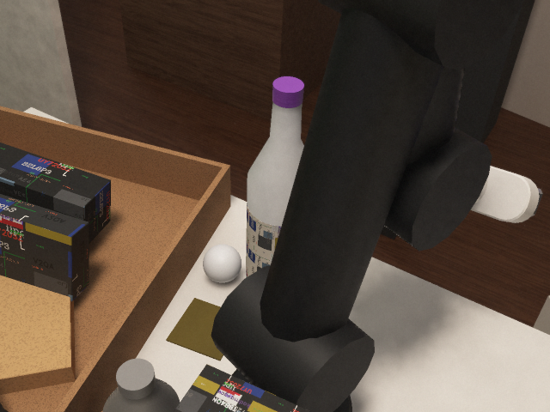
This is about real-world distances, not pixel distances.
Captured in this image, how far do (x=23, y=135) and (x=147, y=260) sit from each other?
0.303 metres

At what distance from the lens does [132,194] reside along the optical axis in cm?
95.2

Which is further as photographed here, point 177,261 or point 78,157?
point 78,157

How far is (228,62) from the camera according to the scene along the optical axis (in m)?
2.701

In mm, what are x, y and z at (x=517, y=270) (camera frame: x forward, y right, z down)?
(2168, 810, 217)

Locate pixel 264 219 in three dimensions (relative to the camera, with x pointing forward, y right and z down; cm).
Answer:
(70.0, -1.1, 1.4)

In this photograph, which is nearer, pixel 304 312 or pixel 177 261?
pixel 304 312

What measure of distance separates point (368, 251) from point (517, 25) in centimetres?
207.2

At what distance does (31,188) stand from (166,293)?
0.681 ft

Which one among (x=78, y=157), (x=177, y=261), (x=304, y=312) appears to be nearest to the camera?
(x=304, y=312)

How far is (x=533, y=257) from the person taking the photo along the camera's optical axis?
7.272 ft

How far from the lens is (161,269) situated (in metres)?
0.752

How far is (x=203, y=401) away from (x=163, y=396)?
40mm

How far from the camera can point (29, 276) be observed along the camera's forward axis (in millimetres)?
775

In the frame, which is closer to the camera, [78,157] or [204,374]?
[204,374]

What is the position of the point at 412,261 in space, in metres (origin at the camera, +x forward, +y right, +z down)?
(2.182, 0.458, 0.185)

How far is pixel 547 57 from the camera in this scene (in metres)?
2.670

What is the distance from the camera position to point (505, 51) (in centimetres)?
235.4

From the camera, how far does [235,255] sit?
814 mm

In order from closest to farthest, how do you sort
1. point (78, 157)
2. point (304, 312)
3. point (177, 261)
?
point (304, 312)
point (177, 261)
point (78, 157)

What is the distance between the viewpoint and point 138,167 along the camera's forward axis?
0.948 metres

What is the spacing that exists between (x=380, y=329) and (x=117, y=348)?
1.011 feet

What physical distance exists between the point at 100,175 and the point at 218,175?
0.687 feet
